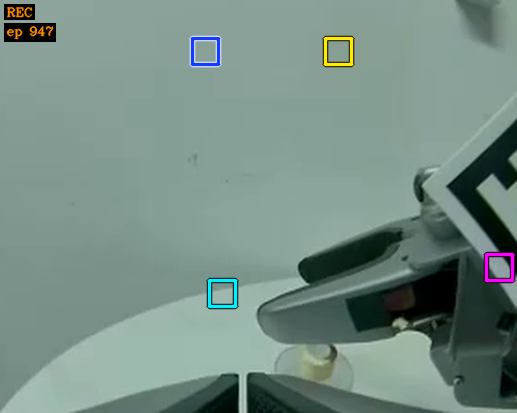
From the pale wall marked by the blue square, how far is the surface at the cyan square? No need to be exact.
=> ~408 mm.
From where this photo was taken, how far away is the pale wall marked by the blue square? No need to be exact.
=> ~437 mm.
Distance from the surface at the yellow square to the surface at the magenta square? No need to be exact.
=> ~459 mm.
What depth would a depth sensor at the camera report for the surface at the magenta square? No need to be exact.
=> ~91 mm.
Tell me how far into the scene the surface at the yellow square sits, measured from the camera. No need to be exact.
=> ~447 mm.
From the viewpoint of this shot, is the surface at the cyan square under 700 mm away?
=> Yes.
